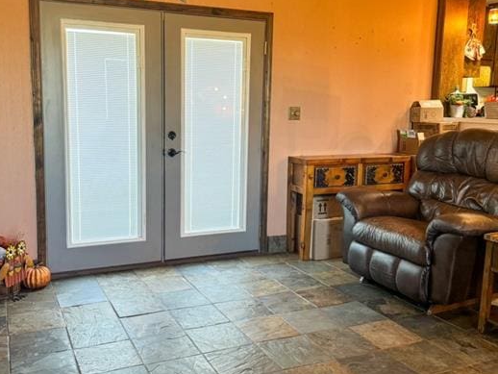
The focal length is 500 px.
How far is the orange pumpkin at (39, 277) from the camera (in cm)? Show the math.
Edge pixels: (24, 277), (51, 277)
Actual span ≈ 19.5 cm
Span in pixels = 51 - 24 = 27 px
Depth = focal length · actual span / span in pixels = 500 · 19.5 / 27 = 361.1 cm
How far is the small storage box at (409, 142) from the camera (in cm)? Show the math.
Edge pixels: (396, 139), (425, 139)
Actual span ≈ 27.1 cm
Span in pixels = 425 - 396 = 29 px
Depth = focal length · actual span / span in pixels = 500 · 27.1 / 29 = 467.2 cm
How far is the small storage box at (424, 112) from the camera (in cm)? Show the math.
Edge pixels: (409, 111), (443, 111)
Actual span ≈ 33.5 cm
Span in pixels = 443 - 409 = 34 px
Depth = focal length · actual span / span in pixels = 500 · 33.5 / 34 = 492.6 cm
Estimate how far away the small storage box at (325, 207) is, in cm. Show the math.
Edge pixels: (312, 210), (342, 210)
Actual span ≈ 25.9 cm
Span in pixels = 342 - 312 = 30 px
Depth = focal length · actual span / span in pixels = 500 · 25.9 / 30 = 431.7 cm
